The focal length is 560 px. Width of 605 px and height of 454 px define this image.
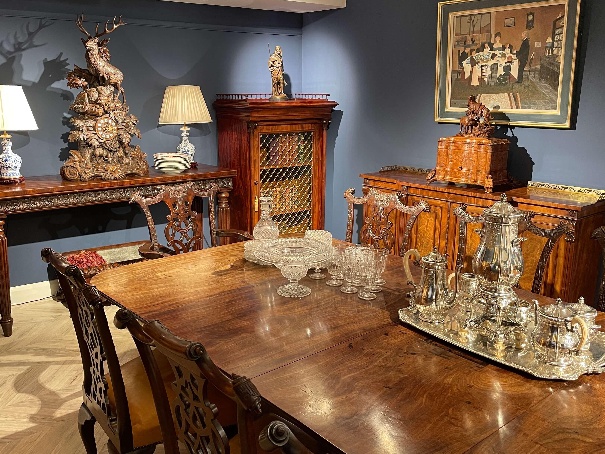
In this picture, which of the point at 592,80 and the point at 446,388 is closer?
the point at 446,388

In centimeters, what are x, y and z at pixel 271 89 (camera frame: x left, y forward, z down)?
(27, 497, -121)

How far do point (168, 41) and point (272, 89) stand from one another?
36.9 inches

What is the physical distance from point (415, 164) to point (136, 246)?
7.69 feet

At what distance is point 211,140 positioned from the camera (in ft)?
16.1

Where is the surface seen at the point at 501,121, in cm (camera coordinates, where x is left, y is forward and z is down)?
(-139, 400, -74)

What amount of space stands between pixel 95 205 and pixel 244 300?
8.75 ft

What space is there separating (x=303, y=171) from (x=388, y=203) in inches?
80.8

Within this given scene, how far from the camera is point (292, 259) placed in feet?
7.09

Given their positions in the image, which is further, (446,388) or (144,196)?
(144,196)

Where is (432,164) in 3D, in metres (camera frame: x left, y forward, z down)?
(-1.02, 4.50, -0.50)

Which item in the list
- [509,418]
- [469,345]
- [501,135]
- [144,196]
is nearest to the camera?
[509,418]

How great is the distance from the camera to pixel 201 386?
4.02ft

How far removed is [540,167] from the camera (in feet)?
12.7

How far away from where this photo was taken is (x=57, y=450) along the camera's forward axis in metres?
2.49

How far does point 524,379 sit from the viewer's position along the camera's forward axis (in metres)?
1.55

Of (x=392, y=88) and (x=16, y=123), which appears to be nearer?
(x=16, y=123)

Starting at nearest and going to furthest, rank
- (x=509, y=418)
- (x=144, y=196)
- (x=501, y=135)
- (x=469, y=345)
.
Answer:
(x=509, y=418) < (x=469, y=345) < (x=144, y=196) < (x=501, y=135)

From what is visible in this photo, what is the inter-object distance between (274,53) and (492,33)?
1.74 meters

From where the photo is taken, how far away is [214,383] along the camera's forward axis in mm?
1139

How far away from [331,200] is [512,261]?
12.3ft

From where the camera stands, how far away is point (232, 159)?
4.76 m

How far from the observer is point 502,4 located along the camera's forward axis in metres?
3.86
